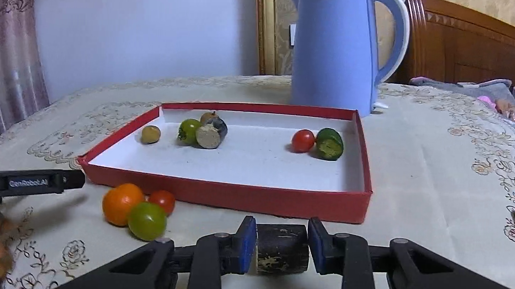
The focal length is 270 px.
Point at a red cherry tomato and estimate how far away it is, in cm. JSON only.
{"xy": [302, 139], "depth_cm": 30.8}
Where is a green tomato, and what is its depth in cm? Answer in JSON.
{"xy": [146, 218], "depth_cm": 18.7}
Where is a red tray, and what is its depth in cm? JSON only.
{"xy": [253, 173], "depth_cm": 28.2}
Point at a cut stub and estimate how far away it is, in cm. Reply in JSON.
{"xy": [283, 251], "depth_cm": 13.2}
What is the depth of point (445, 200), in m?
0.23
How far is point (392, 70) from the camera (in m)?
0.39
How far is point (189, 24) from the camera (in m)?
1.00
